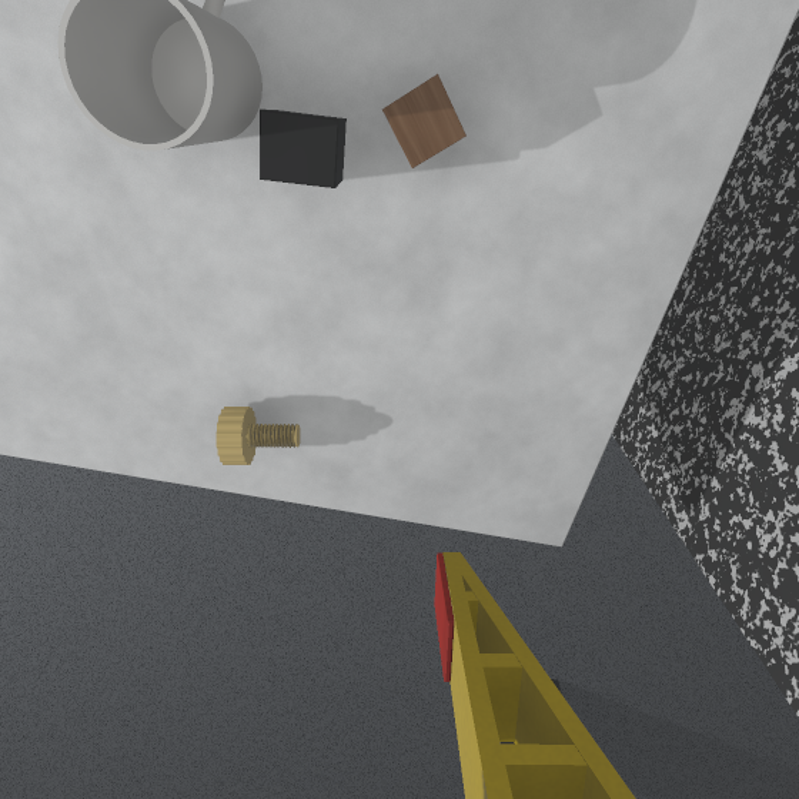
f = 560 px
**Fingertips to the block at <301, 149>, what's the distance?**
288 millimeters

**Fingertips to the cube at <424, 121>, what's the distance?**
309 millimeters

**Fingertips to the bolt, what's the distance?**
343 millimeters

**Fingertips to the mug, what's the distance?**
362 millimeters

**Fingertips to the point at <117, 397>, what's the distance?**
405 millimeters

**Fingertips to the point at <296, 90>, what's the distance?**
346 millimeters

